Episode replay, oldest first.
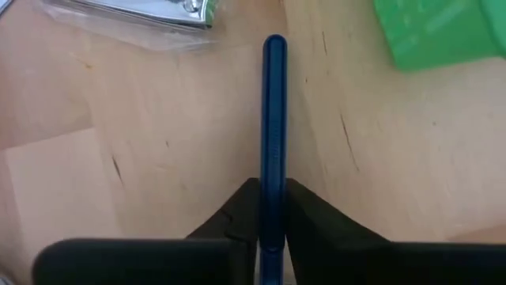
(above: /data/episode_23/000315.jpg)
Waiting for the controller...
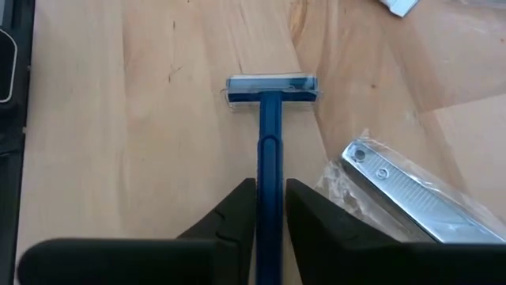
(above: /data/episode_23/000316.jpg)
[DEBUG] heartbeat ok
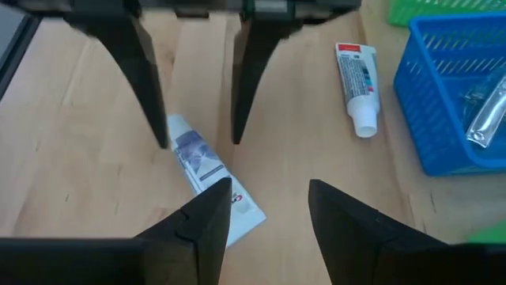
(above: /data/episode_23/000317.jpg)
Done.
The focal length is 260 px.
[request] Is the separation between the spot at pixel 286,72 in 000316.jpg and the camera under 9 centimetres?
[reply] no
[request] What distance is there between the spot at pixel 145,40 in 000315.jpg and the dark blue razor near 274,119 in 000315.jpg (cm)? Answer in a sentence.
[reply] The spot at pixel 145,40 in 000315.jpg and the dark blue razor near 274,119 in 000315.jpg sit about 6.5 centimetres from each other.
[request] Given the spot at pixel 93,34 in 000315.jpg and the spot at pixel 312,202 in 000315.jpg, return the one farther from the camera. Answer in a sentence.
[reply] Of the two, the spot at pixel 93,34 in 000315.jpg and the spot at pixel 312,202 in 000315.jpg, the farther is the spot at pixel 93,34 in 000315.jpg.
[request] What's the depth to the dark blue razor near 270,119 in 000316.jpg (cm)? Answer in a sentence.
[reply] Judging by eye, the dark blue razor near 270,119 in 000316.jpg is 10.4 centimetres from the camera.
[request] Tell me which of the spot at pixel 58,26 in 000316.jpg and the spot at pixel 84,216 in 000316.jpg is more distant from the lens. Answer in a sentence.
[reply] Between the spot at pixel 58,26 in 000316.jpg and the spot at pixel 84,216 in 000316.jpg, the object deeper in the scene is the spot at pixel 58,26 in 000316.jpg.
